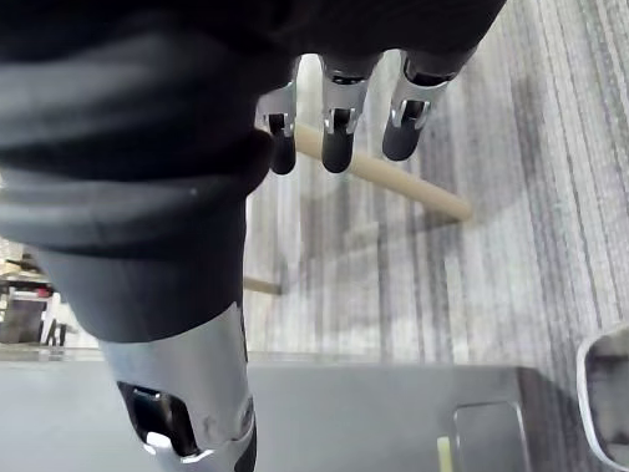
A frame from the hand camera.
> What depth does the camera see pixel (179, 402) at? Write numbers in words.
fifty-eight millimetres
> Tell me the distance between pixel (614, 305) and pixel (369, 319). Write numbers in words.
two hundred eighty-four millimetres
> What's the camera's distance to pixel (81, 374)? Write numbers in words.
one hundred fifty millimetres
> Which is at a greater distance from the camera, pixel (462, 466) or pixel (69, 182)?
pixel (462, 466)
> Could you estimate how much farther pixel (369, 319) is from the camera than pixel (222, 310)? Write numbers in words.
four hundred eighty millimetres
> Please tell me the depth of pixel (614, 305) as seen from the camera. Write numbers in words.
three hundred twenty-three millimetres
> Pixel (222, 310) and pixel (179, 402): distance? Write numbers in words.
sixteen millimetres
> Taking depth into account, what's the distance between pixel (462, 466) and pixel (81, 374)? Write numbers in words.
two hundred sixty-three millimetres
